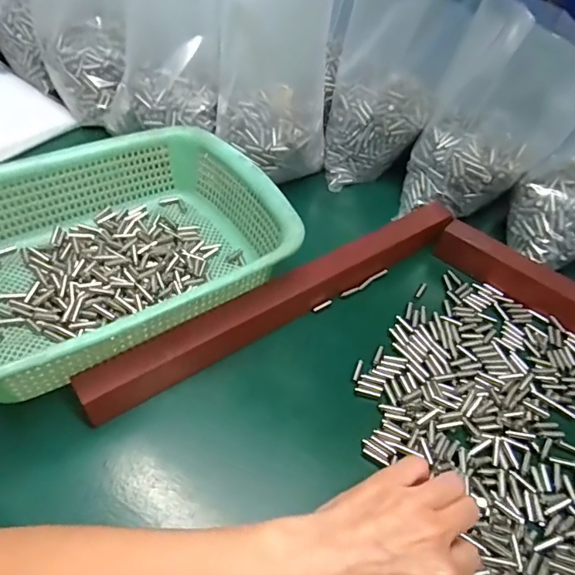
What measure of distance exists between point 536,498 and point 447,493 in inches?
4.13

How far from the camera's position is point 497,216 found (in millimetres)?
544

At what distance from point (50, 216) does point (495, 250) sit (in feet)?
1.456

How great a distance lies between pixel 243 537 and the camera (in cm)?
24.1

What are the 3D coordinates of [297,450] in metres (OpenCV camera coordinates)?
(0.007, 0.124, 0.344)

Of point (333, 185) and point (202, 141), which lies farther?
point (333, 185)

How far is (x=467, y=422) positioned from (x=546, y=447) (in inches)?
2.45

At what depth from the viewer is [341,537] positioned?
0.798ft

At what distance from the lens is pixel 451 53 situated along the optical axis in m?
0.490

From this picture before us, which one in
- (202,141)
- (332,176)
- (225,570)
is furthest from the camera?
(332,176)

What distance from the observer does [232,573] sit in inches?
9.09

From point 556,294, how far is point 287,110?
1.077 feet

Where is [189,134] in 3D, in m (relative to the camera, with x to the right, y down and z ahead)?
(-0.098, -0.154, 0.456)

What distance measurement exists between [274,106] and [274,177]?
7.6 centimetres

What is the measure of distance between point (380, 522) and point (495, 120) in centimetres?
44.7

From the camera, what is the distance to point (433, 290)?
45.7 centimetres

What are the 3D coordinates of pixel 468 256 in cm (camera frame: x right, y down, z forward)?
(18.5, -3.1, 46.4)

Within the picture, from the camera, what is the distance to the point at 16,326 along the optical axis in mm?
378

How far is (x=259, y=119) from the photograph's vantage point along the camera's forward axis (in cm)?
48.8

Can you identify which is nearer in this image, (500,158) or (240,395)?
(240,395)

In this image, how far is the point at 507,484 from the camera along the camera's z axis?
32.5cm

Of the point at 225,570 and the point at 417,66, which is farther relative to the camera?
the point at 417,66

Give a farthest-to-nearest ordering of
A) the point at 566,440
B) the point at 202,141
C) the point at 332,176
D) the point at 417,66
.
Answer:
the point at 332,176, the point at 417,66, the point at 202,141, the point at 566,440
